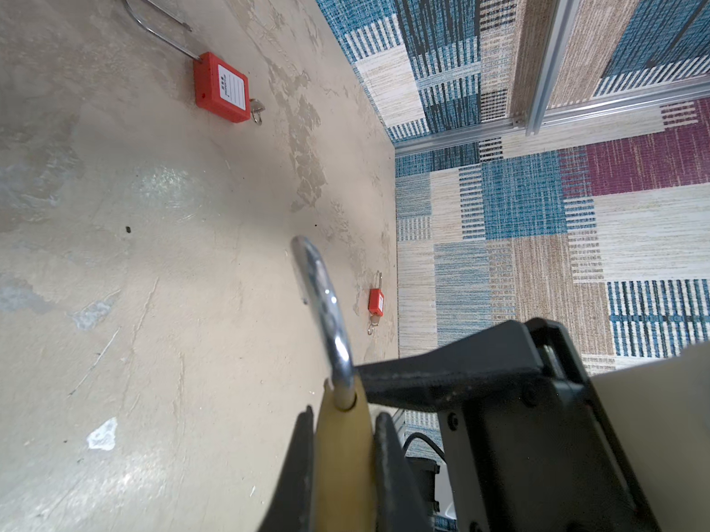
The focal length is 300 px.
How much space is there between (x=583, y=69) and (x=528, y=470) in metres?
0.86

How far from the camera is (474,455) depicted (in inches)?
5.42

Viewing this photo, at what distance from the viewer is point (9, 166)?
15.1 centimetres

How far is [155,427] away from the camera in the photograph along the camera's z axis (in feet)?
0.71

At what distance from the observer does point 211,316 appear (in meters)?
0.27

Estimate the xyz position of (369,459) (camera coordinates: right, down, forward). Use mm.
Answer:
(3, 43, 74)

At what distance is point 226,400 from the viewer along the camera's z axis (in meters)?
0.28

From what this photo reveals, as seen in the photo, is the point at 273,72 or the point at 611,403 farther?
the point at 273,72

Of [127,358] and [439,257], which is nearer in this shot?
[127,358]

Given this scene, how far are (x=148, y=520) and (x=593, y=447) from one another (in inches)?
10.51

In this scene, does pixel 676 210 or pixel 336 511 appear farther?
pixel 676 210

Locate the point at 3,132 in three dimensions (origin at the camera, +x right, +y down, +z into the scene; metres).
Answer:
(-0.178, -0.063, 0.149)

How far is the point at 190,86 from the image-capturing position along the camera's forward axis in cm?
25.2

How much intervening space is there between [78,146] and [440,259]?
0.83m

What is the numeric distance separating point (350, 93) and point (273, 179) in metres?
0.34

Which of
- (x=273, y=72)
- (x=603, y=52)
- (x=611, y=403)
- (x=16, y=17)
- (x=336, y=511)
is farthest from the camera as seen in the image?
(x=603, y=52)

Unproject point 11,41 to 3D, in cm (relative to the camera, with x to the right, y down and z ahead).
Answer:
(-17.8, -11.0, 15.2)

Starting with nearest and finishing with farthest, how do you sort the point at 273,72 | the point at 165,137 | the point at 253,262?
the point at 165,137
the point at 253,262
the point at 273,72

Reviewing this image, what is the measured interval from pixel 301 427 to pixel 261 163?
305 mm

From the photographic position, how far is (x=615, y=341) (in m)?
0.71

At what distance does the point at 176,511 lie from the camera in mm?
229

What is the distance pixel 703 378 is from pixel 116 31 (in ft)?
1.07

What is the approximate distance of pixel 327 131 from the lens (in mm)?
492
